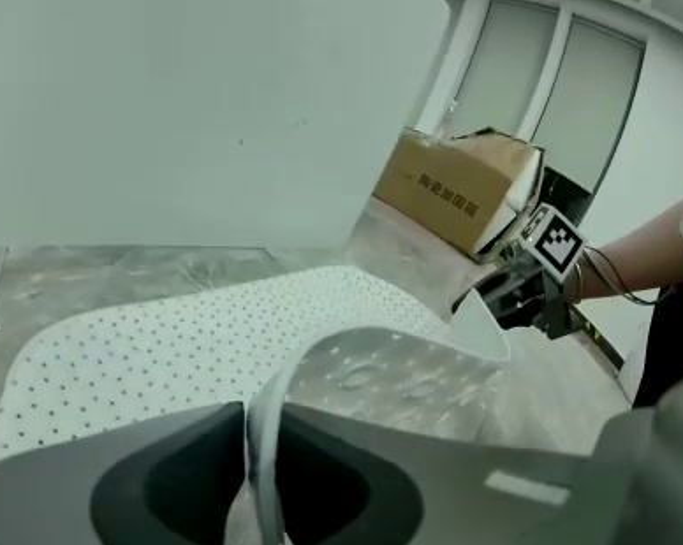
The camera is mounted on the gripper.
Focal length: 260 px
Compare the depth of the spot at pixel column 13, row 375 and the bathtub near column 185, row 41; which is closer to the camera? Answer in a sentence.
Checking the spot at pixel column 13, row 375 against the bathtub near column 185, row 41, the one with less depth is the spot at pixel column 13, row 375.
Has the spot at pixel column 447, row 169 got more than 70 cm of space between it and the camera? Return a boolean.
true
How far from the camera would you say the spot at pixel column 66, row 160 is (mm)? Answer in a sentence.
The spot at pixel column 66, row 160 appears at a camera distance of 174 mm.
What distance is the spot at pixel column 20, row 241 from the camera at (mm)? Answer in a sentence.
The spot at pixel column 20, row 241 has a depth from the camera of 168 mm.
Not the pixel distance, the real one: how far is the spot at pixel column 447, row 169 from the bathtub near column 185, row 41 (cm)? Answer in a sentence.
The distance of the spot at pixel column 447, row 169 from the bathtub near column 185, row 41 is about 146.3 cm.
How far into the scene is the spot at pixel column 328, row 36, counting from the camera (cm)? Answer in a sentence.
The distance from the camera to the spot at pixel column 328, row 36 is 30.7 cm.
